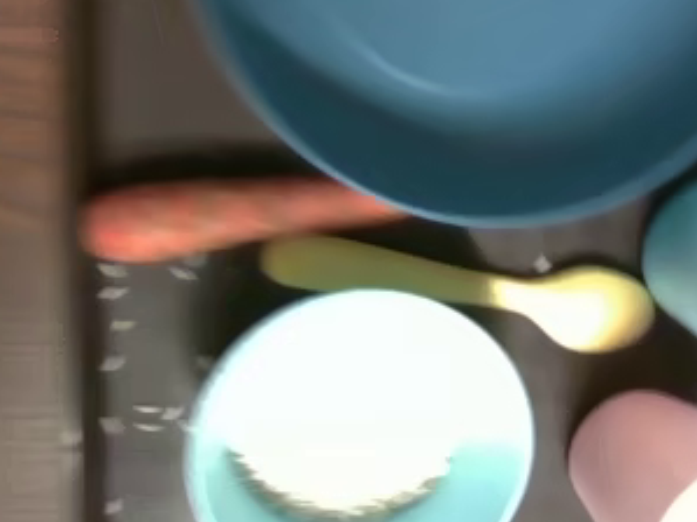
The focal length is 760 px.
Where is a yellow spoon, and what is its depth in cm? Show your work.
Pixel: (490, 280)
Endpoints: (266, 275), (653, 315)
Size in pixels = √((653 - 266)² + (315 - 275)²) = 389 px
Actual size ≈ 15.6 cm
Distance = focal length · actual size / size in pixels = 760 · 15.6 / 389 = 30.5 cm
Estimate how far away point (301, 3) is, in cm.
26.2
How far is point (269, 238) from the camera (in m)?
0.279
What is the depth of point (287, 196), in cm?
26.2
